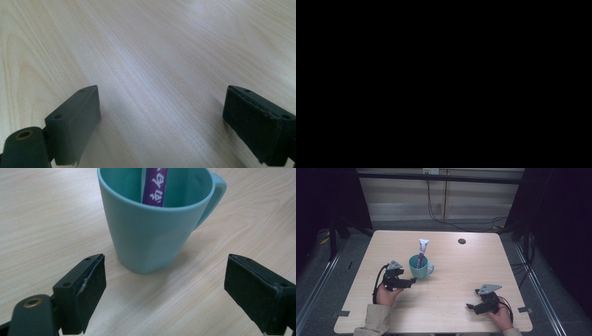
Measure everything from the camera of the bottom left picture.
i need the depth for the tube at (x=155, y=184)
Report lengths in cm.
Roughly 12.1 centimeters
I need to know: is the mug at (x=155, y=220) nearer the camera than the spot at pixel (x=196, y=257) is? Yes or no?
Yes
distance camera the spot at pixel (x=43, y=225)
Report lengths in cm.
Roughly 19.8 centimeters
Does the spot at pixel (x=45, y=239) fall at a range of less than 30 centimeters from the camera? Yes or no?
Yes
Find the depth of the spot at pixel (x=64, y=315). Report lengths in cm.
Roughly 6.6 centimeters
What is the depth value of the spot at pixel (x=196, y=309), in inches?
Roughly 6.4 inches
